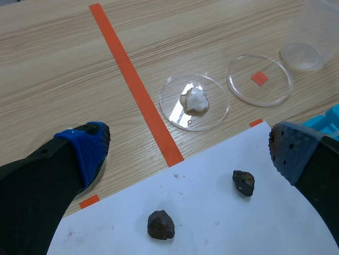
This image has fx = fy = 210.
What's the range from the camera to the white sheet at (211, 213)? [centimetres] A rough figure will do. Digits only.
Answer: 22
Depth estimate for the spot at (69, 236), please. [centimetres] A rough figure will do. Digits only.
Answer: 20
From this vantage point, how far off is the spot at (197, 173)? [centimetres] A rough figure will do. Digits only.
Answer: 24
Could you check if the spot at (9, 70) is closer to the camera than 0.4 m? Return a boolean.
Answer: true
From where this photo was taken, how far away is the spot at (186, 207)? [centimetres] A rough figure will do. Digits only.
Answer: 22
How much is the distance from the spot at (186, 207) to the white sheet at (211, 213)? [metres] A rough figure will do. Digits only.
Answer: 0.03
